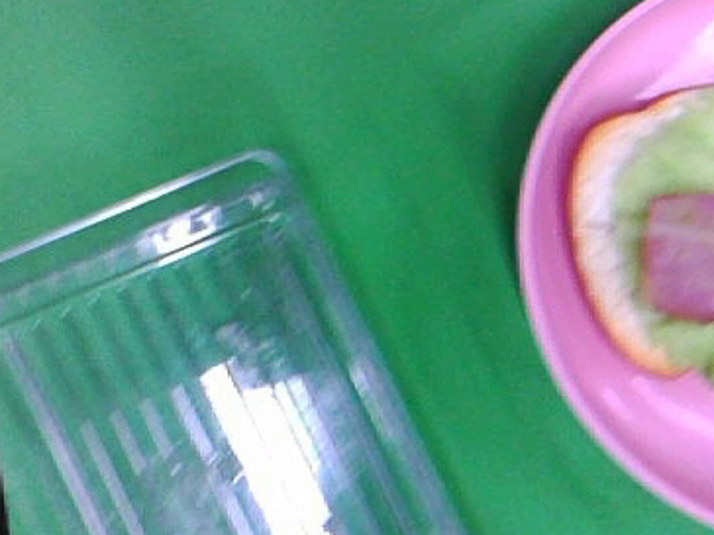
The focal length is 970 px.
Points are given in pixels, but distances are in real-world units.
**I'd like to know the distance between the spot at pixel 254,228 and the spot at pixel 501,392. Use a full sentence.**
The spot at pixel 254,228 and the spot at pixel 501,392 sit about 0.109 m from each other.

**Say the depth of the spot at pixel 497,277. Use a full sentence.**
In this image, the depth of the spot at pixel 497,277 is roughly 0.353 m.

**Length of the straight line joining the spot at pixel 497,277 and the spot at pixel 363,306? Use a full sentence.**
The spot at pixel 497,277 and the spot at pixel 363,306 are 0.050 m apart.

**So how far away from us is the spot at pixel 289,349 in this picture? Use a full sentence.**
The spot at pixel 289,349 lies at roughly 0.354 m from the camera.

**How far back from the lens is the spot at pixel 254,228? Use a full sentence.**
The spot at pixel 254,228 sits 0.353 m from the camera.

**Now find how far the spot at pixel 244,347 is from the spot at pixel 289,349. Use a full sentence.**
The distance from the spot at pixel 289,349 to the spot at pixel 244,347 is 0.016 m.

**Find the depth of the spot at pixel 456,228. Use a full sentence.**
From the lens, the spot at pixel 456,228 is about 0.353 m away.

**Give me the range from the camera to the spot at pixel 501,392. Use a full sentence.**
The camera depth at the spot at pixel 501,392 is 0.354 m.

